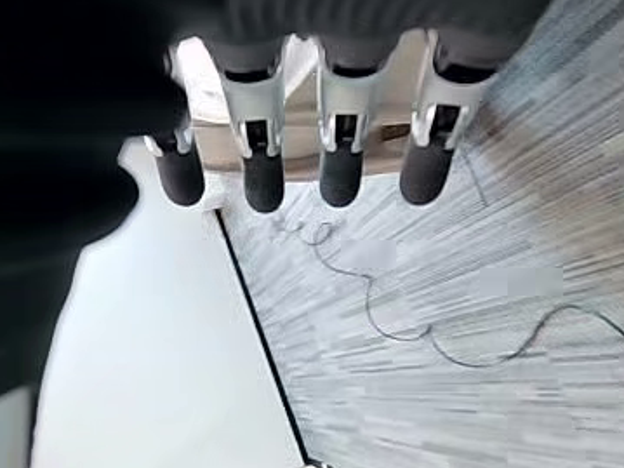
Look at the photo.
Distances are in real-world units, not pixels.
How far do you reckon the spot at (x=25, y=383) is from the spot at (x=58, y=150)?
Roughly 34 mm in a straight line.

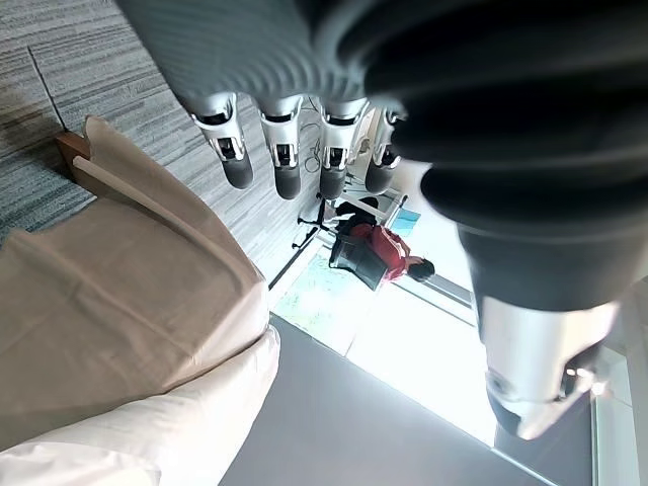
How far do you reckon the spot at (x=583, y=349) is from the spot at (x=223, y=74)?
Roughly 125 mm in a straight line.

